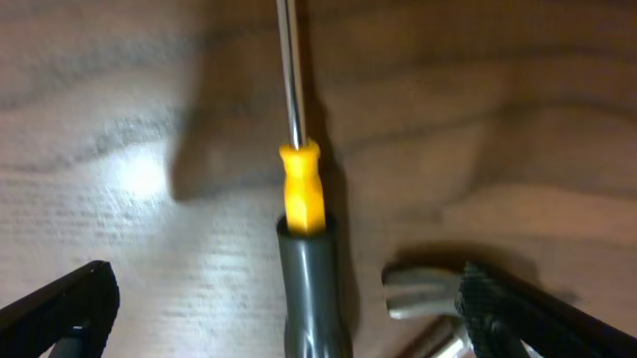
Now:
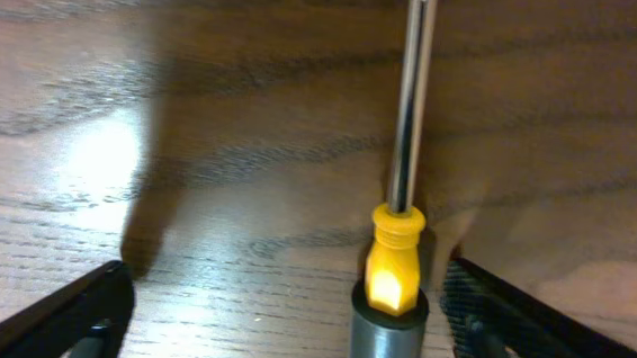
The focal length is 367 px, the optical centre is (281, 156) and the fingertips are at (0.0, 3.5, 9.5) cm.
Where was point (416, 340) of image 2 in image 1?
[329, 251]
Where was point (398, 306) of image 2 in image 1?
[307, 224]
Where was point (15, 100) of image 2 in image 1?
[1, 82]
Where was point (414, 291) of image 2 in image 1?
[320, 211]
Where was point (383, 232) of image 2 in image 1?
[288, 165]
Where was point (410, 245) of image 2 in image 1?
[310, 172]
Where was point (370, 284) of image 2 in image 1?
[287, 211]
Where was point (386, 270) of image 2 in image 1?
[295, 196]
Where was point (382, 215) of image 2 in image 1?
[285, 151]
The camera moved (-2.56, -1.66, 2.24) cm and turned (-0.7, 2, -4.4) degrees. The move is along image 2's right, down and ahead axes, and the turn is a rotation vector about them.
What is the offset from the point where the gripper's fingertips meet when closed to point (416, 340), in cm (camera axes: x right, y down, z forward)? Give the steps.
Match in image 1: (329, 251)
Lens distortion: small
Corrected for the turn = (329, 251) rotated by (0.7, -2, 4.4) degrees = (309, 249)
Shift in x = 309 - 416 = -107 px
Pixels from centre = 309 - 281 = 28 px
Depth = (focal length · move right - pixels from centre · move ahead) / shift = (367 · (-2.56) - 28 · 2.24) / (-107) = (-939.52 - 62.72) / (-107) = -1002.24 / (-107) = 9.4 cm
Right of the camera = (x - centre x) · depth / focal length = (416 - 281) · 9.4 / 367 = 3.5 cm
Down from the camera = (y - centre y) · depth / focal length = (340 - 156) · 9.4 / 367 = 4.7 cm
From the fingertips = (right, down, depth) - fingertips = (3.5, 4.7, 9.4) - (0.0, 3.5, 9.5) = (3.5, 1.2, -0.1) cm
If I closed now, would that point be between the fingertips? maybe
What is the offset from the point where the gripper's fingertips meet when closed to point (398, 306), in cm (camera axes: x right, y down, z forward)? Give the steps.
Match in image 1: (307, 224)
Lens distortion: small
Corrected for the turn = (307, 224) rotated by (0.7, -2, 4.4) degrees = (289, 221)
Shift in x = 289 - 398 = -109 px
Pixels from centre = 289 - 281 = 8 px
Depth = (focal length · move right - pixels from centre · move ahead) / shift = (367 · (-2.56) - 8 · 2.24) / (-109) = (-939.52 - 17.92) / (-109) = -957.44 / (-109) = 8.8 cm
Right of the camera = (x - centre x) · depth / focal length = (398 - 281) · 8.8 / 367 = 2.8 cm
Down from the camera = (y - centre y) · depth / focal length = (306 - 156) · 8.8 / 367 = 3.6 cm
From the fingertips = (right, down, depth) - fingertips = (2.8, 3.6, 8.8) - (0.0, 3.5, 9.5) = (2.8, 0.1, -0.7) cm
If I closed now, would that point be between the fingertips? maybe
